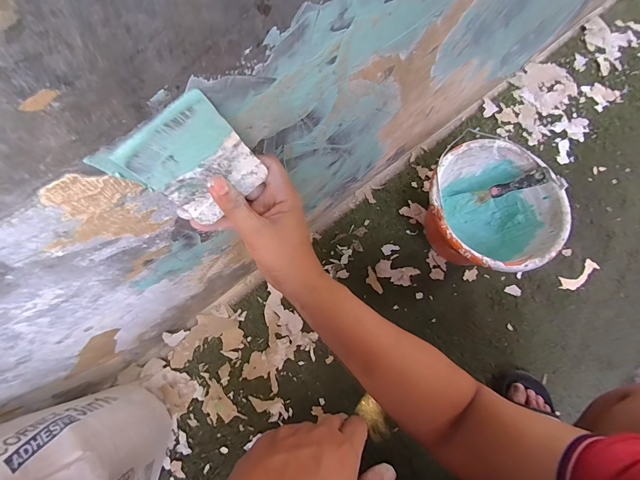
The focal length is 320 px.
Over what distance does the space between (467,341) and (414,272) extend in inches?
6.68

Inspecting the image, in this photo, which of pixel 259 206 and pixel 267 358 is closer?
pixel 259 206

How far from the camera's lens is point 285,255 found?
29.7 cm

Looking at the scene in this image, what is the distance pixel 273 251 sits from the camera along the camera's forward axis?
0.294 m

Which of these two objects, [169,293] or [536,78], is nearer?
[169,293]

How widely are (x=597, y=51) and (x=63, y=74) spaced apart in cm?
126.9

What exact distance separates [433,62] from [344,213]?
34.0cm

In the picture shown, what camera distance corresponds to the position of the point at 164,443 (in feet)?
1.803

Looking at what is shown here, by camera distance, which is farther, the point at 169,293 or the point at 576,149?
the point at 576,149

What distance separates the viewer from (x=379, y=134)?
528 millimetres

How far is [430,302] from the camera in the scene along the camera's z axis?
66.2cm

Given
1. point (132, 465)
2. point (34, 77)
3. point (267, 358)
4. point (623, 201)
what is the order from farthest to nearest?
1. point (623, 201)
2. point (267, 358)
3. point (132, 465)
4. point (34, 77)

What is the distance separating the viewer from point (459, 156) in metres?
0.603

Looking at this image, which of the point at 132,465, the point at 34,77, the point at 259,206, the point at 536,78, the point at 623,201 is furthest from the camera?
the point at 536,78

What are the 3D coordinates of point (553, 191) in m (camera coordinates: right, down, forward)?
(0.428, -0.089, 0.590)

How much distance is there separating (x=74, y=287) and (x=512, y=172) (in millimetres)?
720

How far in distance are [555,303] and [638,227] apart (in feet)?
1.052

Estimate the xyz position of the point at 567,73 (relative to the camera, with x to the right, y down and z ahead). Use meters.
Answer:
(0.663, -0.447, 0.862)

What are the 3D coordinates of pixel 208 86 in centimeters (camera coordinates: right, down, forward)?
(-8.0, -11.0, 23.0)

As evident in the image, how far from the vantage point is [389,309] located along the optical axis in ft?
2.147

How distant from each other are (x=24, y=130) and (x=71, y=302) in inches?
8.67

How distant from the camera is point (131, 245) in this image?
0.317 m

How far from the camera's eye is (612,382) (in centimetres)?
64.1
